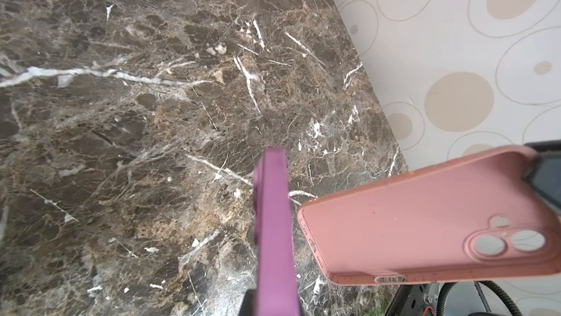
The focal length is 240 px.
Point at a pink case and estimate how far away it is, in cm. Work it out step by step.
Location: (396, 230)
Endpoints: (418, 170), (449, 281)
Size in the image = √((449 − 418)² + (281 − 170)²) = 115 px
Actual size ≈ 7.6 cm
Distance from the camera = focal length × actual size / size in the image = 240 × 7.6 / 115 = 15.9 cm
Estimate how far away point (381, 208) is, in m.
0.16
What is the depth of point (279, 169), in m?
0.08
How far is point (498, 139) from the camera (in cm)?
42.7
